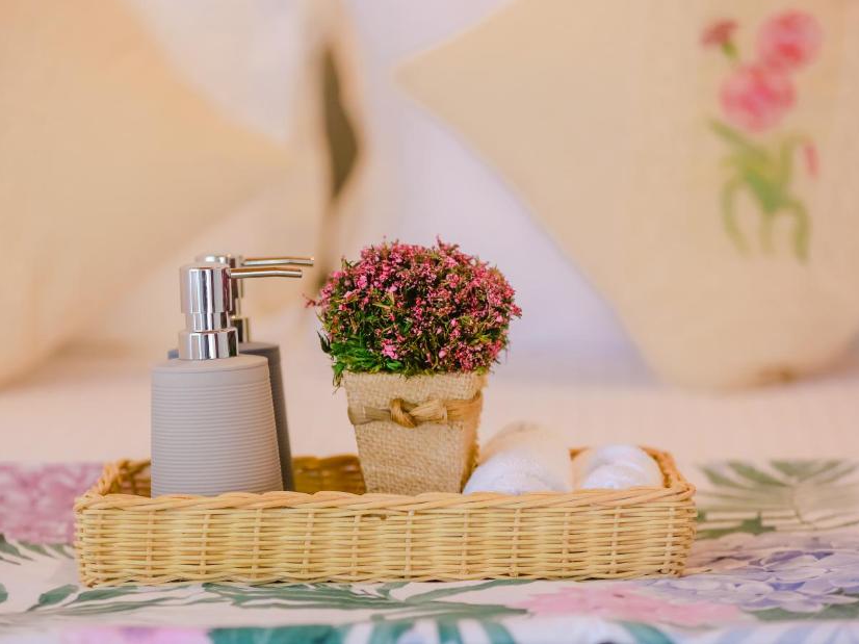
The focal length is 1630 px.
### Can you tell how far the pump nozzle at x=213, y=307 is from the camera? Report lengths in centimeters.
It's 96.3 cm away.

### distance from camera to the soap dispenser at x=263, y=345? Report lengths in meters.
Somewhere near 1.041 m.

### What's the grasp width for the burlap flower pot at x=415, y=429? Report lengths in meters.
Somewhere near 0.076 m.

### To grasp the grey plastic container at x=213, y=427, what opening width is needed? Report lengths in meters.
Around 0.071 m, I'd say.

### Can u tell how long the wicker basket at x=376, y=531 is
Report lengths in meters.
0.346 m or so.

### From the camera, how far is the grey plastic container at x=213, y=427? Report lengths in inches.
37.0 in, roughly.

